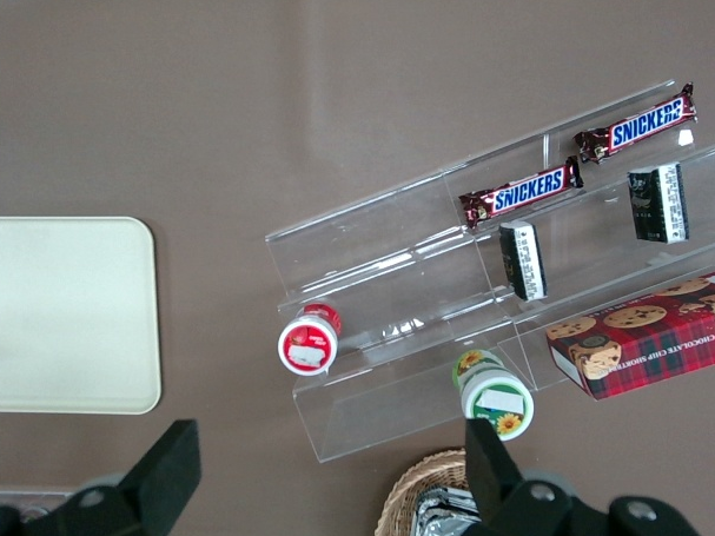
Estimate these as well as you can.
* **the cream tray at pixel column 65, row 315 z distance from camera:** 617 millimeters.
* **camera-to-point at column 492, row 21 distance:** 533 millimeters.
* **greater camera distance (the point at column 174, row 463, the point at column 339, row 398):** The point at column 339, row 398.
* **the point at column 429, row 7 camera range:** 535 millimeters.
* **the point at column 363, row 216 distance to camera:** 568 millimeters.
